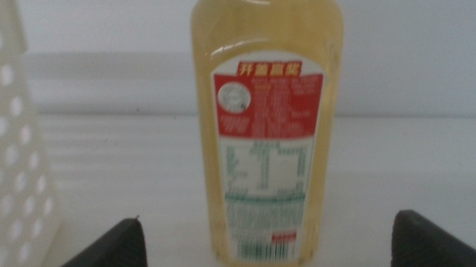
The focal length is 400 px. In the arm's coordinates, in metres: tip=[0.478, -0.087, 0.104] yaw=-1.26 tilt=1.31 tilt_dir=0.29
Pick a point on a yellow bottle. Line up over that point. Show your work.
Yellow bottle: pixel (268, 133)
Spot straight below the gripper: below the picture
Gap right in the picture: about 0.001 m
Gap up in the picture: about 0.055 m
Picture right, in the arm's axes = (cos(yaw), sin(yaw)) = (cos(-1.26), sin(-1.26)) = (0.306, -0.952)
Picture up, in the arm's axes = (-sin(yaw), cos(yaw)) = (0.952, 0.306)
Move = gap right * picture right + gap up * picture up = 0.001 * (0.306, -0.952) + 0.055 * (0.952, 0.306) = (0.053, 0.016) m
New position = tip + move = (0.478, -0.087) + (0.053, 0.016) = (0.531, -0.071) m
Length of the move = sqrt(0.053^2 + 0.016^2) = 0.055 m
Lined up before the move (within 0.02 m)? 0.055 >= 0.02, so no
